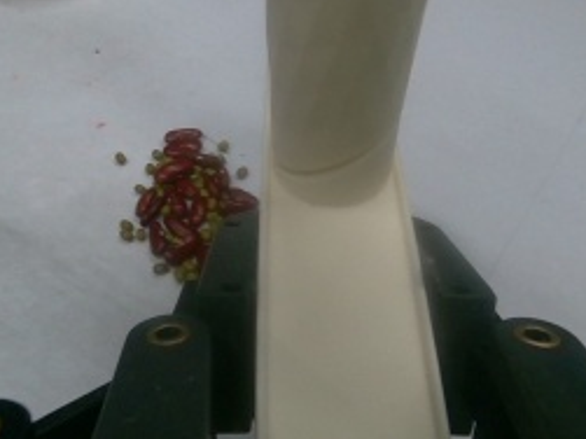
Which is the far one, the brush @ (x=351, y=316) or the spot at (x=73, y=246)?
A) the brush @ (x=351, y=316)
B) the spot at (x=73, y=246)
B
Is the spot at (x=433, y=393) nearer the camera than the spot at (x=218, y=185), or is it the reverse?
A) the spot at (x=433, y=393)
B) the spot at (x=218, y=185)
A
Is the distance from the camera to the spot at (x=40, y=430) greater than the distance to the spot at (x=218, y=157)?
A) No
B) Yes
A
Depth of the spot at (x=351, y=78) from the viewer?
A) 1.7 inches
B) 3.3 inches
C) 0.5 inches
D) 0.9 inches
B
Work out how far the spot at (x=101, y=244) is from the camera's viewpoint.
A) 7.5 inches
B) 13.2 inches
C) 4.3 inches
A
